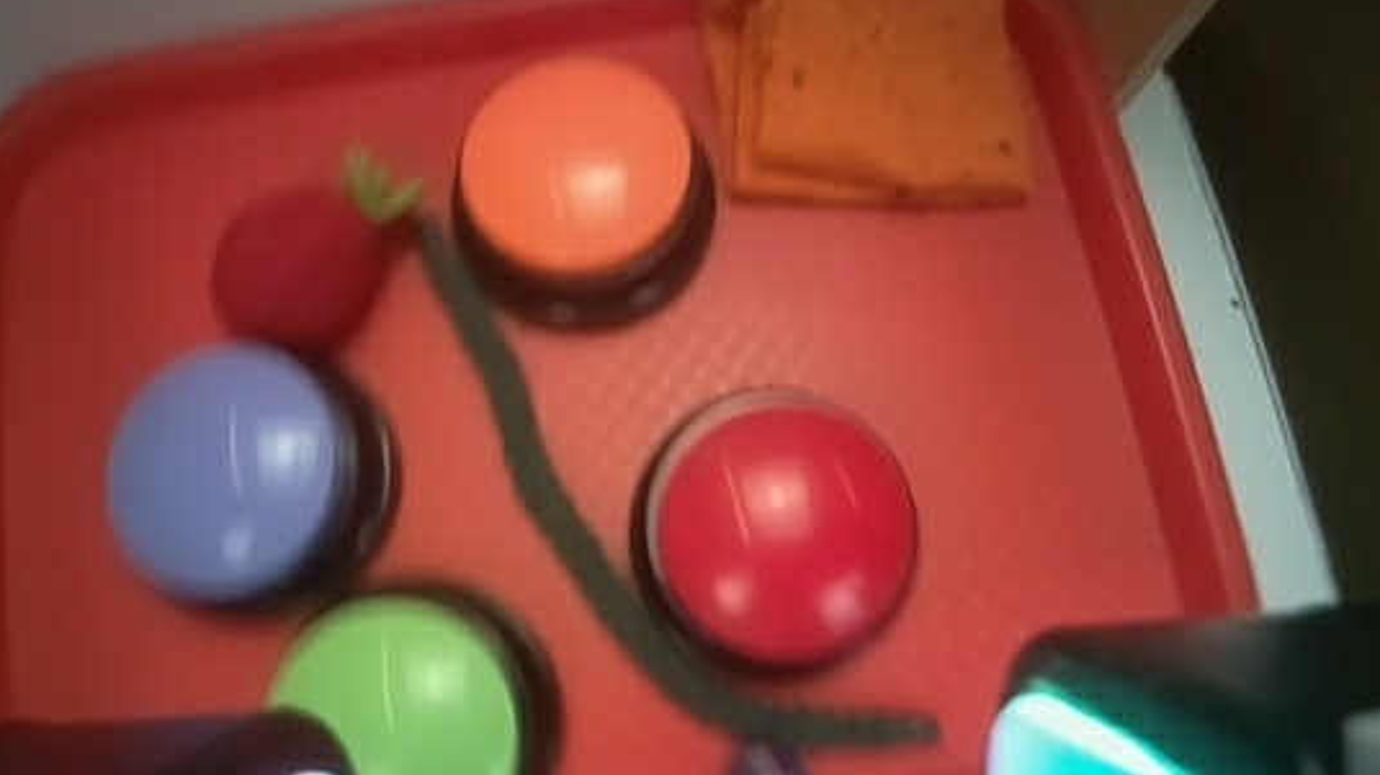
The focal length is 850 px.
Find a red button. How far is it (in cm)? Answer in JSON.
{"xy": [778, 511], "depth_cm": 23.7}
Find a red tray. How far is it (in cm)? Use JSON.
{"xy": [1007, 343], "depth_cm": 27.6}
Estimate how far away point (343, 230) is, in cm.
25.3
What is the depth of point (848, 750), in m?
0.247
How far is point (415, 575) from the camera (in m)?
0.254
